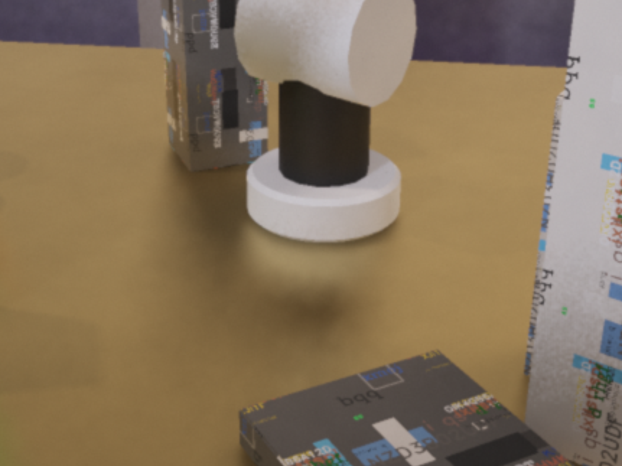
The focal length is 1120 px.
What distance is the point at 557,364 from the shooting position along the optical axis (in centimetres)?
57.9

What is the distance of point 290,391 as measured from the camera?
653 mm

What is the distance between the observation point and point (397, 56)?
806 millimetres

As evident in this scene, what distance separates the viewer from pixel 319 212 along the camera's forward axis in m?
0.809

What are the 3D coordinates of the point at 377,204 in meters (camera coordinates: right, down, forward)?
(0.049, -0.021, 0.822)

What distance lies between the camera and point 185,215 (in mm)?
863

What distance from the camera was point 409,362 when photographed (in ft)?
2.098

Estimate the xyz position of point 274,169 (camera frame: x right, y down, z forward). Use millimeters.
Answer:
(-27, -48, 856)

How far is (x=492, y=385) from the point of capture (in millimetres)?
660

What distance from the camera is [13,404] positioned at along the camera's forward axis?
0.639m

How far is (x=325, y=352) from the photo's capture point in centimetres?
69.1
